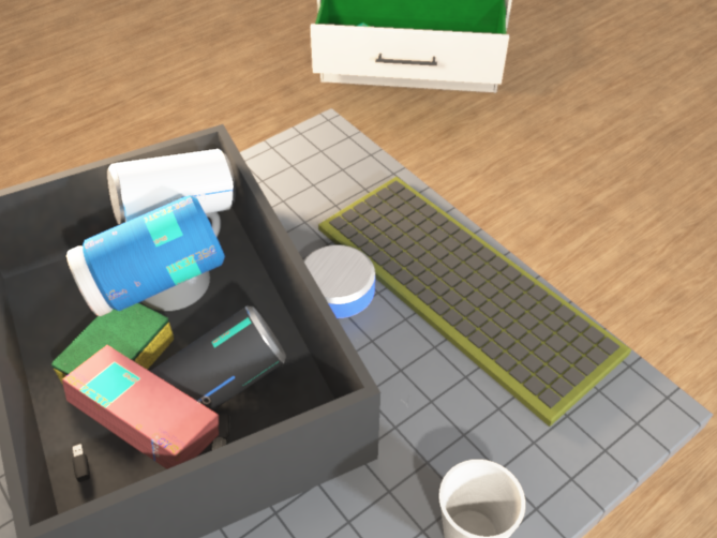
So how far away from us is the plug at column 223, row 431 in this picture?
It's roughly 73cm from the lens.

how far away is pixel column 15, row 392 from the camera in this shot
Around 70cm.

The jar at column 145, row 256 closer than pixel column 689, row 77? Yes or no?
Yes.

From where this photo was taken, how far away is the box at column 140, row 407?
I'd say 65cm.

